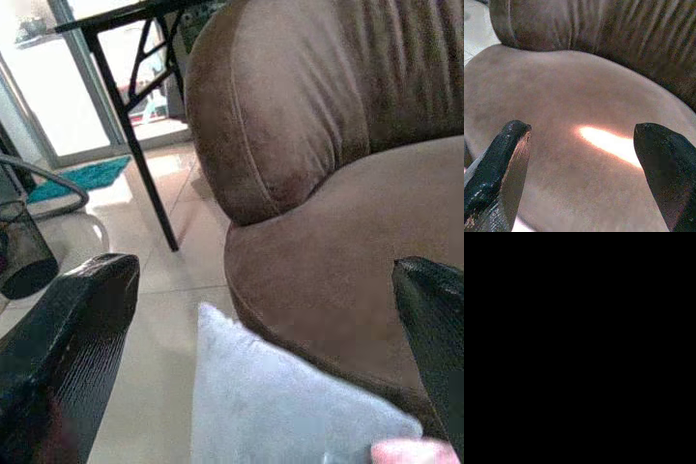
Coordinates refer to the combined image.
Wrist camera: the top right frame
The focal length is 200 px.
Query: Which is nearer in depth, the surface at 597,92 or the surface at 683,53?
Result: The surface at 597,92.
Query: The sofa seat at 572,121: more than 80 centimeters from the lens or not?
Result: No.
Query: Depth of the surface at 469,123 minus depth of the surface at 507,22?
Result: -13.4 centimeters.
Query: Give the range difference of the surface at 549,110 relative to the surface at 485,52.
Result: -14.7 centimeters.
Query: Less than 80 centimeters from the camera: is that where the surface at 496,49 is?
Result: Yes.
